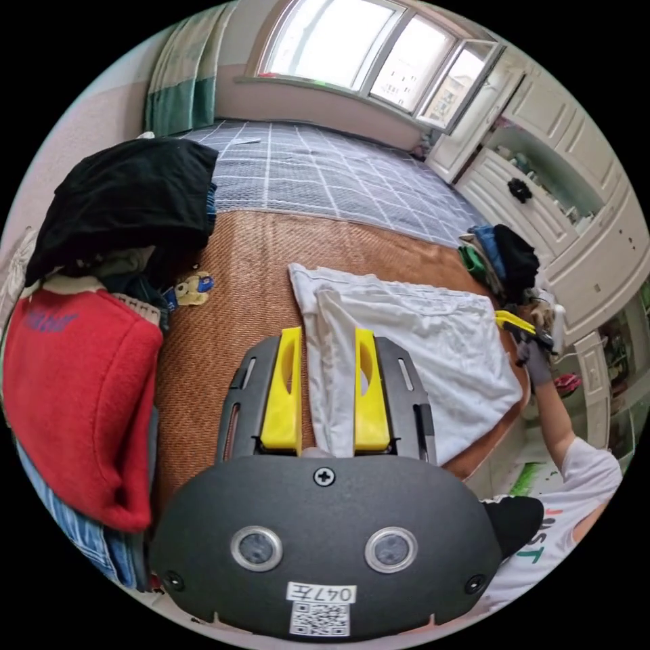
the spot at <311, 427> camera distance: 44.1 centimetres
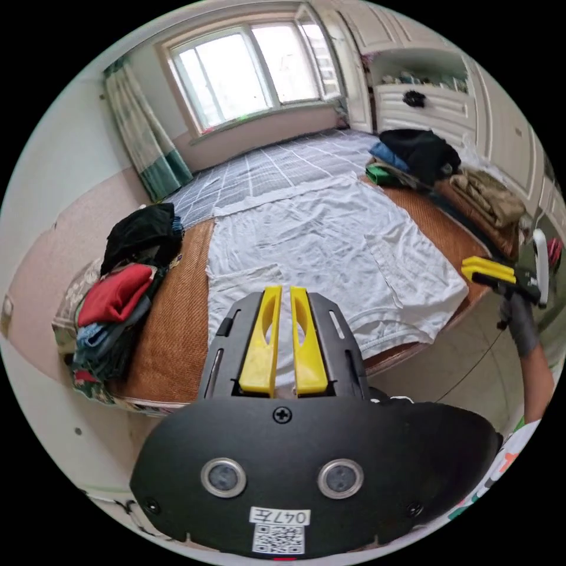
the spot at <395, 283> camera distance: 55.4 centimetres
